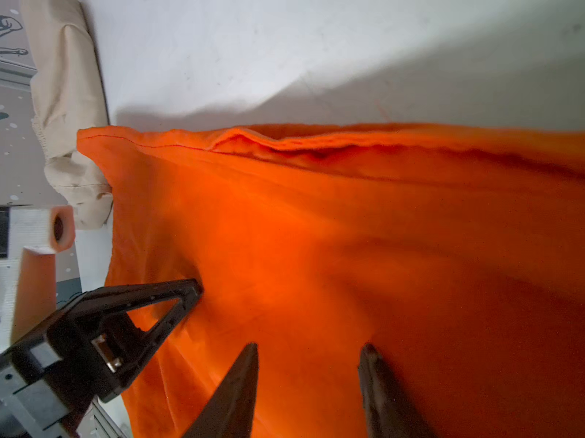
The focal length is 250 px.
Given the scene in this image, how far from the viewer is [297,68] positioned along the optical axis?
13.0 centimetres

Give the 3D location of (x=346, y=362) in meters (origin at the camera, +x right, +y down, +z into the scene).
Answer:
(0.025, 0.063, 0.115)

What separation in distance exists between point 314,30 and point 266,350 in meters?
0.16

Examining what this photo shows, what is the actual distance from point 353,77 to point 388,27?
21mm

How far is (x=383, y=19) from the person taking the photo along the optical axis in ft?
0.32

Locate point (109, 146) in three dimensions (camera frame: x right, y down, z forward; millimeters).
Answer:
(-200, -74, 283)

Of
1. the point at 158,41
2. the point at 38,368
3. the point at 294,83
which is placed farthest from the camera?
the point at 158,41

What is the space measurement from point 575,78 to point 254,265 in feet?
0.48

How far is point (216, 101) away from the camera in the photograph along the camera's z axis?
0.18m

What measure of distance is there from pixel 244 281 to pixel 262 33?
14.0 cm

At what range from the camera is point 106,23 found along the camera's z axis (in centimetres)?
32.5

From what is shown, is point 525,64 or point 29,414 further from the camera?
point 29,414

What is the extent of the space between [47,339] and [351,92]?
0.21 m

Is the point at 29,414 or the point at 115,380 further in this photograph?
the point at 115,380

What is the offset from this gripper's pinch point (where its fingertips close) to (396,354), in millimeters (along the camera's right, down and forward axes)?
(37, 2, 3)

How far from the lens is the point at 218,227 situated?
176 millimetres

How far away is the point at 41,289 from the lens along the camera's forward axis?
185mm

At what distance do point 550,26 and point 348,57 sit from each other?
0.223 feet

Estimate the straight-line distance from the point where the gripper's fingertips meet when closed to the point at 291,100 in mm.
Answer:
117

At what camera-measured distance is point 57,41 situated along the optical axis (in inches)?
13.83

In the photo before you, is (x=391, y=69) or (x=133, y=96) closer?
(x=391, y=69)

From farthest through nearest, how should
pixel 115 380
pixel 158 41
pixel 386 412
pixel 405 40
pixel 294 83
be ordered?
pixel 158 41 > pixel 115 380 > pixel 294 83 > pixel 405 40 > pixel 386 412

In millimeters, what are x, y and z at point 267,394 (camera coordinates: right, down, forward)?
(-13, 91, 139)

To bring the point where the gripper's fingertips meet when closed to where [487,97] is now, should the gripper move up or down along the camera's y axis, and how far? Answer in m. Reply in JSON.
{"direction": "up", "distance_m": 0.088}

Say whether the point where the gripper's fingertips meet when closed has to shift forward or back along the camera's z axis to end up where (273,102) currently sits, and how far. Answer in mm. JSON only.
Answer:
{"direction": "forward", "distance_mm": 48}

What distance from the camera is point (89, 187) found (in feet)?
1.13

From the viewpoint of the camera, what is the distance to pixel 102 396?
0.599 ft
